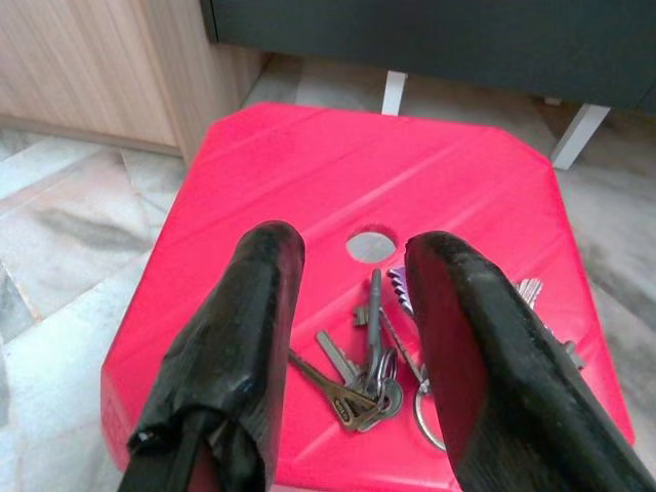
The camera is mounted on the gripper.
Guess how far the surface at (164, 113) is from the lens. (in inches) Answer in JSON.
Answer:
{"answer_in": 29.2}
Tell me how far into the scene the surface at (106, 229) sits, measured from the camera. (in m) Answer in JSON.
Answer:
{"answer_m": 0.792}
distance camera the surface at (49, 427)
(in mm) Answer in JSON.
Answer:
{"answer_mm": 588}
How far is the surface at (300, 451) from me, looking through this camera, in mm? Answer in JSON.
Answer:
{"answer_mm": 179}
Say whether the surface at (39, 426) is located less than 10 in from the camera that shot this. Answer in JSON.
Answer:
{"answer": false}
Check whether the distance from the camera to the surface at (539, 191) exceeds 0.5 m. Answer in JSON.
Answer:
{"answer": false}
